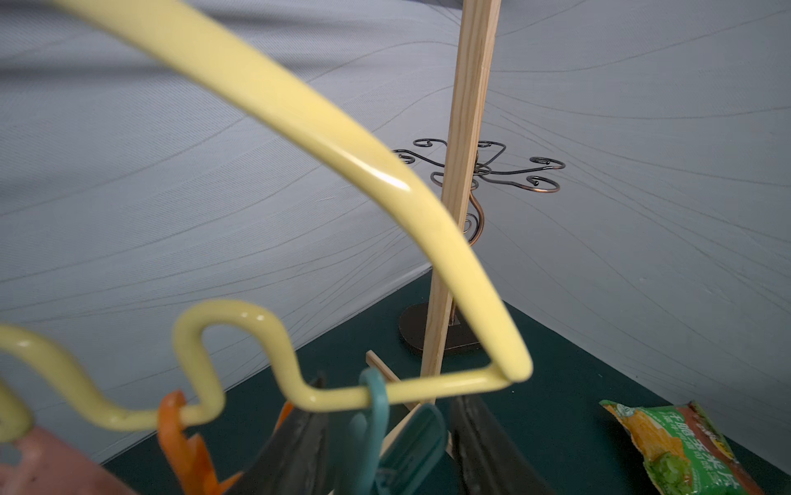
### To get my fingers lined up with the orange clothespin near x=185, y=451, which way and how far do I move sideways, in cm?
Left: 6 cm.

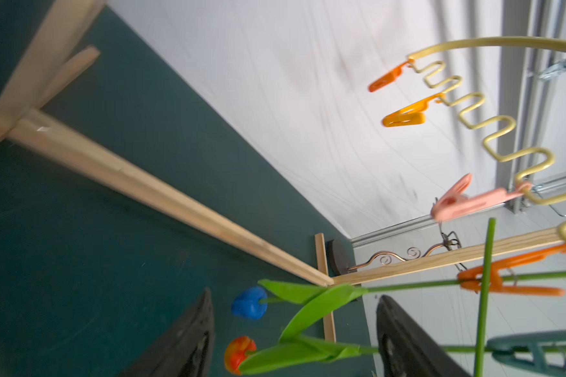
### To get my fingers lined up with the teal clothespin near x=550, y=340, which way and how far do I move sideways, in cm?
Right: 11 cm.

